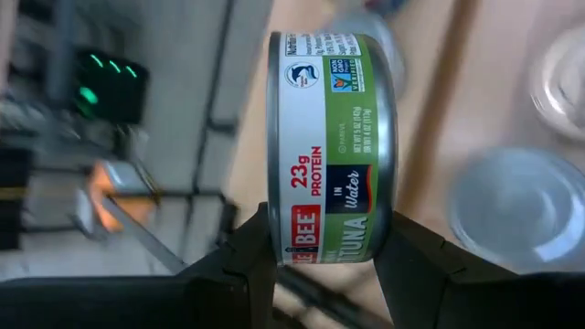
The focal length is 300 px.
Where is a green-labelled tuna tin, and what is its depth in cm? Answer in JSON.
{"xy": [334, 147], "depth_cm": 7.2}
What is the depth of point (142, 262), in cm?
214.7
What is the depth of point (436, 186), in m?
0.262
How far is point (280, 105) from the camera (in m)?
0.073
